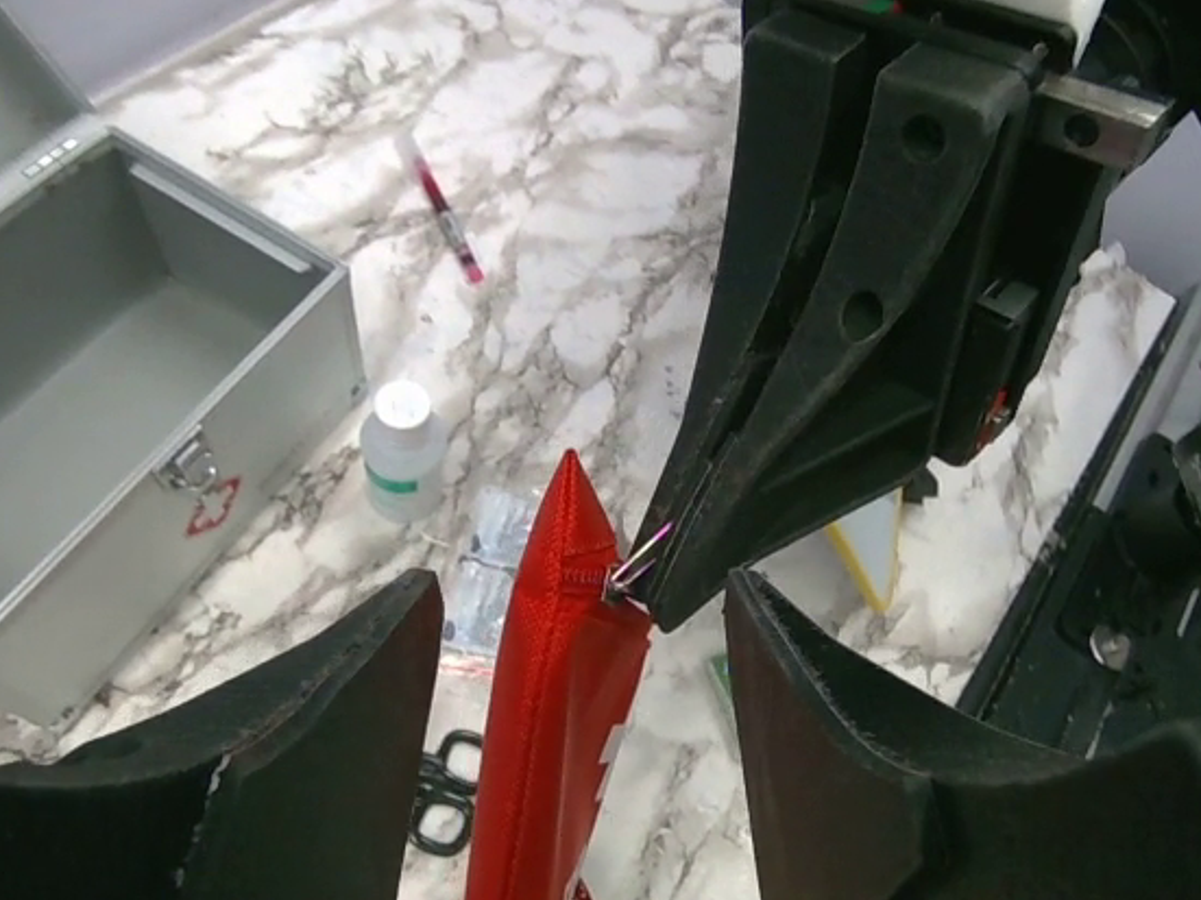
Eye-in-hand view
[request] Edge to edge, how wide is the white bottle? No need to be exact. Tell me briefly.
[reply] Something like 0.04 m.
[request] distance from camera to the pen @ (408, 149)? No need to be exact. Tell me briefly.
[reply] Around 0.64 m.
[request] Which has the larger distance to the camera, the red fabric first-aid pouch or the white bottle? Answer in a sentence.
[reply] That's the white bottle.
